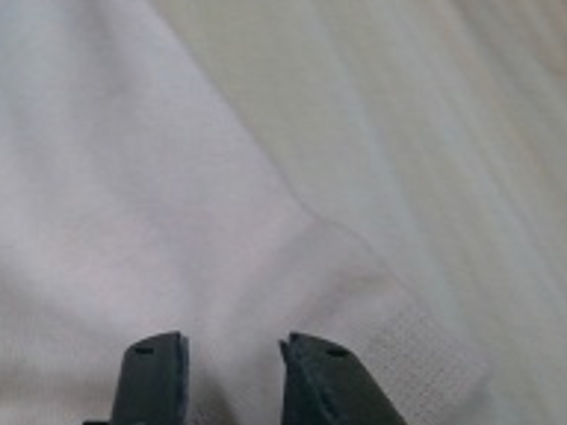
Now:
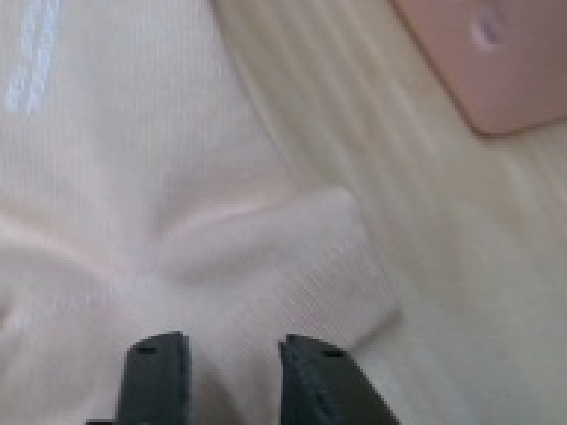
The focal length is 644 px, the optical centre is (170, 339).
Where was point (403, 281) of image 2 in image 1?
out of view
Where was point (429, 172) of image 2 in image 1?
out of view
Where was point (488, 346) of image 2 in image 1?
out of view
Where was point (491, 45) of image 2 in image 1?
out of view
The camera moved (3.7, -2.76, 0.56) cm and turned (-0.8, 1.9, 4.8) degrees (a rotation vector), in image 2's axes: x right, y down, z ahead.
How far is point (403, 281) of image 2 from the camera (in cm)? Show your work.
In image 1: out of view, so can't triangulate
Depth by eye ~ 13.0 cm
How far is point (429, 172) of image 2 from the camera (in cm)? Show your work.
In image 1: out of view, so can't triangulate
Depth by eye ~ 14.0 cm
